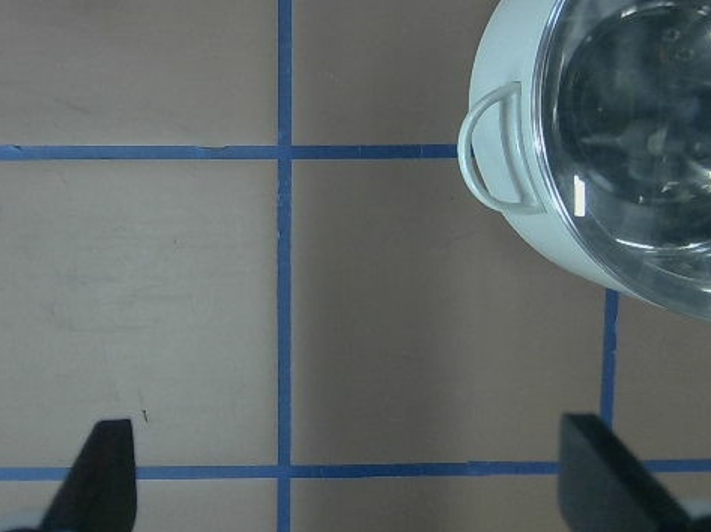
- TCP to the pot seen at (510, 60) along tool axis: 254 mm
- left-right and up-down from the gripper's centerline to the pot seen at (510, 60): right by 117 mm / up by 102 mm
